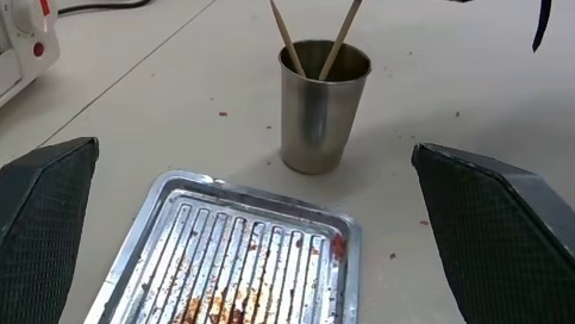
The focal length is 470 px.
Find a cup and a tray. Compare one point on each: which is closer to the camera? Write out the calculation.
Cup: at (317, 107), depth ≈ 30.4 cm
Tray: at (225, 305), depth ≈ 25.5 cm
Comparison: 25.5 < 30.4
Closer: tray
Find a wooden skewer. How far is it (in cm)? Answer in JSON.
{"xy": [299, 72], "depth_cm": 32.1}
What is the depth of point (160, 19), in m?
0.546
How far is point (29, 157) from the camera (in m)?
0.082
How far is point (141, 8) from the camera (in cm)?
57.1
